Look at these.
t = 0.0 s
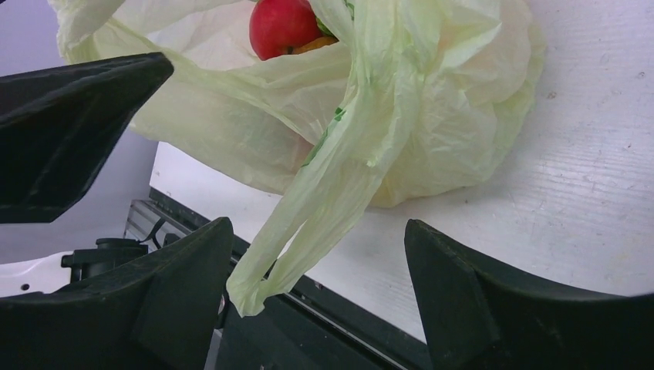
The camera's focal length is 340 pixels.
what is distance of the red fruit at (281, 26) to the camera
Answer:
317 millimeters
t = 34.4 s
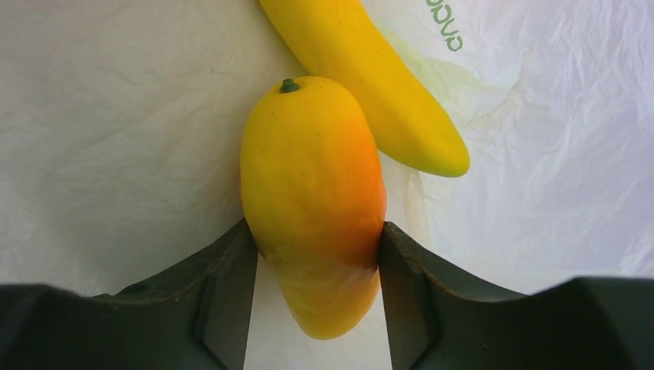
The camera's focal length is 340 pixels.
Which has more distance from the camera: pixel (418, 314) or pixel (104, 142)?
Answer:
pixel (104, 142)
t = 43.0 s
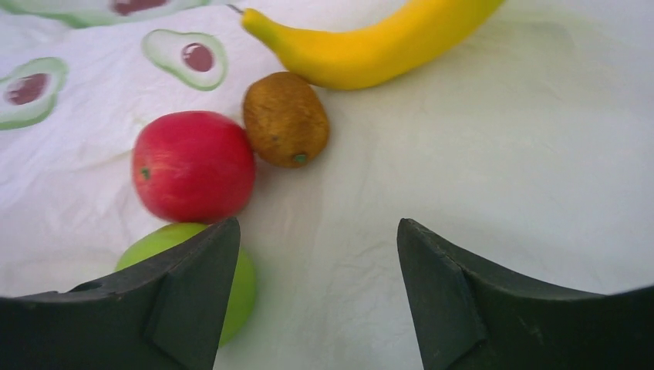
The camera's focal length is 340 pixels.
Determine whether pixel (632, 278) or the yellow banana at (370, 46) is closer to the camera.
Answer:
pixel (632, 278)
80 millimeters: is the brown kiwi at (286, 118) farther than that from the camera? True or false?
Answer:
true
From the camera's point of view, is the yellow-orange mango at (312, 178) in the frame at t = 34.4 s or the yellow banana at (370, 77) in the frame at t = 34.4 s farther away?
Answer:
the yellow banana
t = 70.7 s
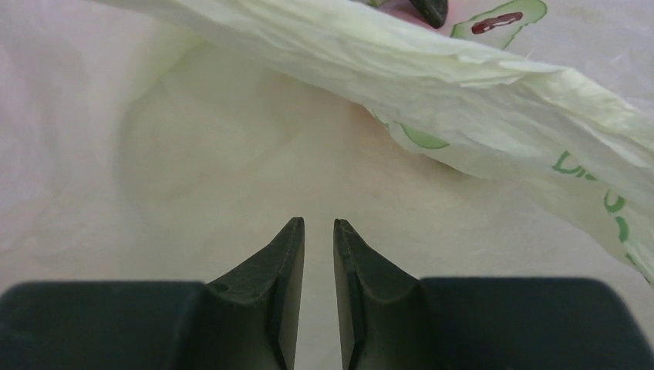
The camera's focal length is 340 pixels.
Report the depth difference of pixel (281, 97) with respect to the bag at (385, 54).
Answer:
140 millimeters
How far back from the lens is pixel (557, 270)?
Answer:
235 millimeters
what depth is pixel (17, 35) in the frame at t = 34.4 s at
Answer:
86 millimeters
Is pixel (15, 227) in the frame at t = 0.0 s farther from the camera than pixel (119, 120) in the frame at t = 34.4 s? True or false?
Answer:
true
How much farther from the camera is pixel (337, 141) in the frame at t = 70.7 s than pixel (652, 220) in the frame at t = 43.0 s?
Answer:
113 millimeters
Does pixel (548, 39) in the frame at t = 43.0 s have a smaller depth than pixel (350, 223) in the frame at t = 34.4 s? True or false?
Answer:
false
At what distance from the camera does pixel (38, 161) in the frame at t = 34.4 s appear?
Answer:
95 millimeters
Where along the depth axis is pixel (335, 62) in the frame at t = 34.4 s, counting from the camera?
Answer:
132 millimeters
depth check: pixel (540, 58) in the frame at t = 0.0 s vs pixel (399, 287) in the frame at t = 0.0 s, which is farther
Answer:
pixel (399, 287) in the frame at t = 0.0 s
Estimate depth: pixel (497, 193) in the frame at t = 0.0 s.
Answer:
234 millimeters
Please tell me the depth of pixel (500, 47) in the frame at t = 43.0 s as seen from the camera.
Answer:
195 millimeters
